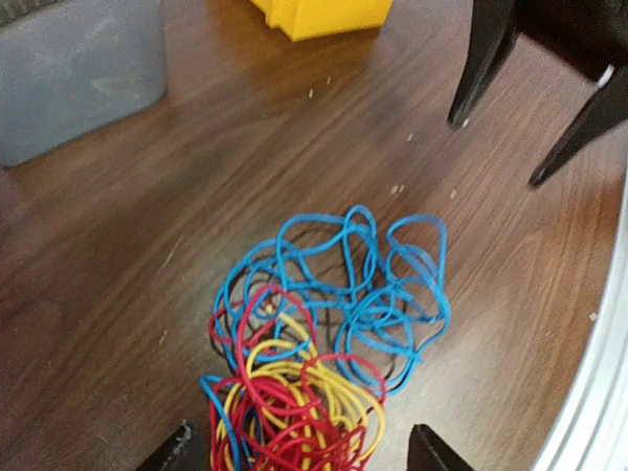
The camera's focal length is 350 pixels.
Question: Depth check: is the grey bin seen at column 75, row 65 closer to or farther from the camera than the yellow bin seen at column 300, row 20 is? Answer closer or farther.
Answer: Closer.

Question: To end up at the grey bin seen at column 75, row 65, should the yellow bin seen at column 300, row 20 be nudged left or right?
Answer: Left.

Question: In the camera frame, which vertical direction should the end effector take to reach the yellow bin seen at column 300, row 20: down or up?
Answer: Up.

Question: Avoiding the grey bin seen at column 75, row 65: gripper up or down in frame?
Answer: Down.

